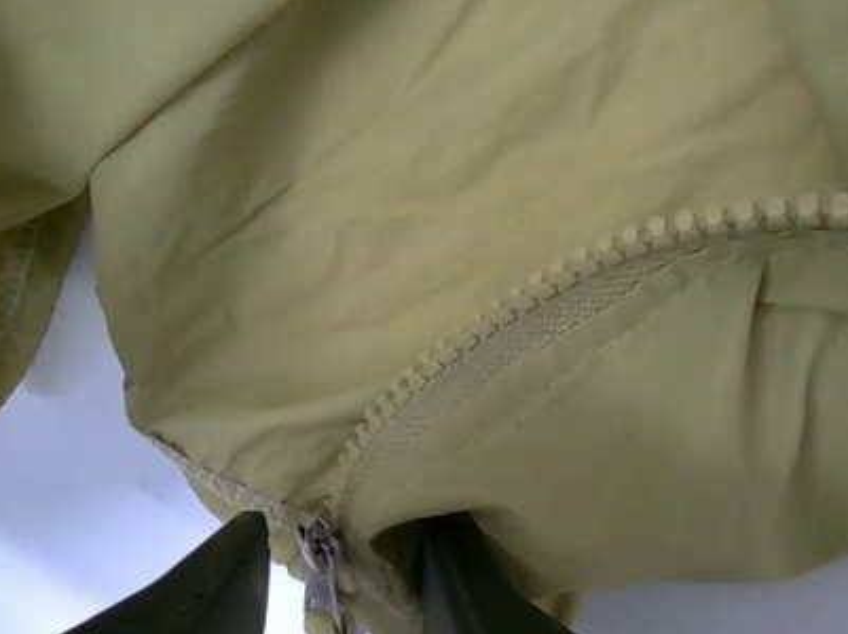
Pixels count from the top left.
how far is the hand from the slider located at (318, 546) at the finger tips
5 millimetres
